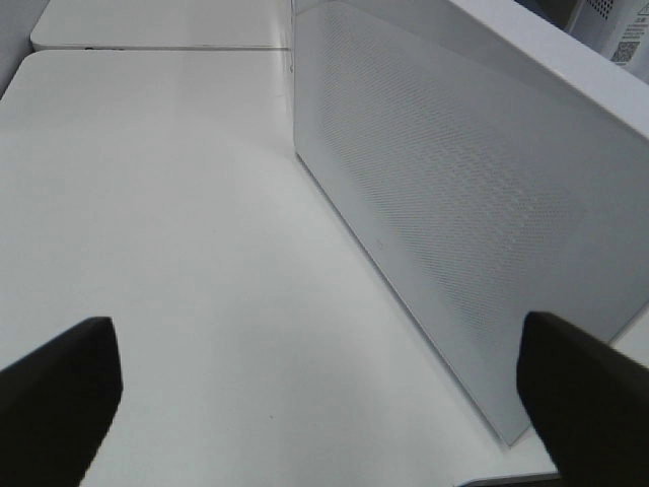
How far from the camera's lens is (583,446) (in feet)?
0.319

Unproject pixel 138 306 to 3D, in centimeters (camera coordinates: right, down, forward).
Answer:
(-15.2, 7.0, 41.4)

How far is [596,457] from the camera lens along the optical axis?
0.306 feet

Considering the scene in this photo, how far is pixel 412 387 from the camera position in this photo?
14.68 inches

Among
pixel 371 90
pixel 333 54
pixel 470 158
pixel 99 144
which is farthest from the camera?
pixel 99 144

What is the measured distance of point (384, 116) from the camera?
1.141 ft

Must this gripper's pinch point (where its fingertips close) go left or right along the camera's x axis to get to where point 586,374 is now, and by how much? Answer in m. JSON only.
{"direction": "right", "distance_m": 0.050}

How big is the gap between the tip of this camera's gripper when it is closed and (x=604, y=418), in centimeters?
5.9

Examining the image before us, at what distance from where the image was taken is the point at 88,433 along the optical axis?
0.106 meters

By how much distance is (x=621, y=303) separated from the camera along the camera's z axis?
21.9 cm

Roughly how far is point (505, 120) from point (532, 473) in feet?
0.788

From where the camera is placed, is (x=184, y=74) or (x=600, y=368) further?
(x=184, y=74)

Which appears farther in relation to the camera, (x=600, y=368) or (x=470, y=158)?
(x=470, y=158)

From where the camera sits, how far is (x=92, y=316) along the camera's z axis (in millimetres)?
407

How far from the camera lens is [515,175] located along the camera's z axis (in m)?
0.252

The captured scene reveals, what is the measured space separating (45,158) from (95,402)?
49.6cm

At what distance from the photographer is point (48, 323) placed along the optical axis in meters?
0.402

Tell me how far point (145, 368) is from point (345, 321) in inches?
6.19

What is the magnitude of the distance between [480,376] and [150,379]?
0.781 ft

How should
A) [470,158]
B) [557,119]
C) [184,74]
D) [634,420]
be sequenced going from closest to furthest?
[634,420] → [557,119] → [470,158] → [184,74]

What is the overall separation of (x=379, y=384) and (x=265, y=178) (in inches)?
9.49

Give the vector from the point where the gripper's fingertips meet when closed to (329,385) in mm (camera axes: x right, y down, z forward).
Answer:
(5, 90, 252)

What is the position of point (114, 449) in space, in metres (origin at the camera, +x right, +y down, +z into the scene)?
(-0.140, 0.154, 0.340)

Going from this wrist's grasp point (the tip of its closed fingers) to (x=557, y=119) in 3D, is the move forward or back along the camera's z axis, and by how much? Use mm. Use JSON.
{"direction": "forward", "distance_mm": 98}

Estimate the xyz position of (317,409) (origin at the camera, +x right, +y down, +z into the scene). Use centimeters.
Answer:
(-0.3, 13.5, 36.1)

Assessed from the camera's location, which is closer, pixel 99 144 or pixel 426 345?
pixel 426 345

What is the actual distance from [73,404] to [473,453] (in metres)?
0.312
